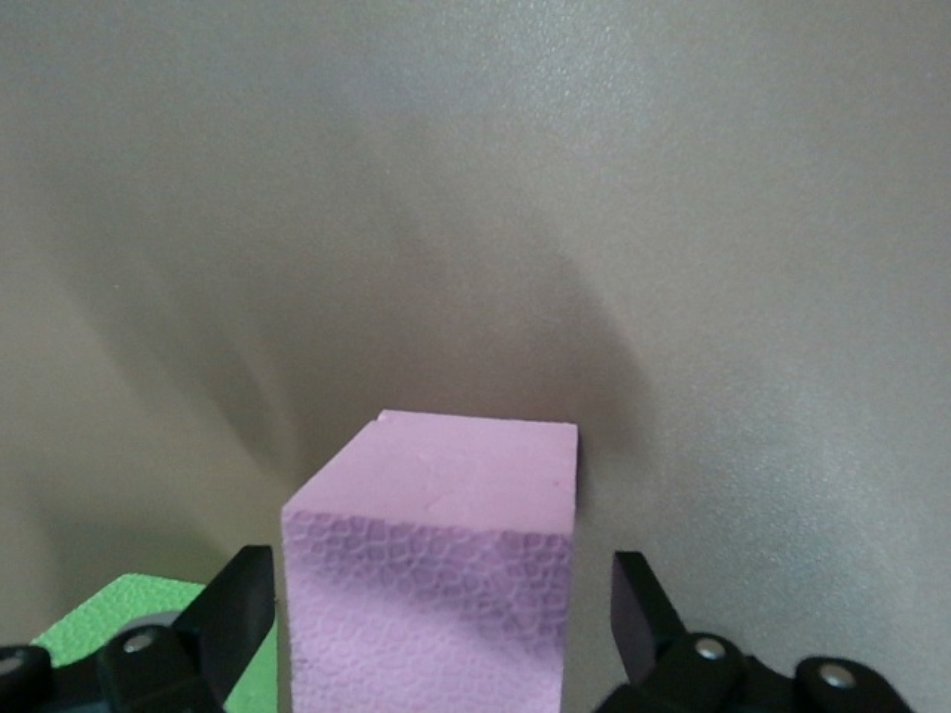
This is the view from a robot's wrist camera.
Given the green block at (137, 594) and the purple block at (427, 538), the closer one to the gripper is the purple block.
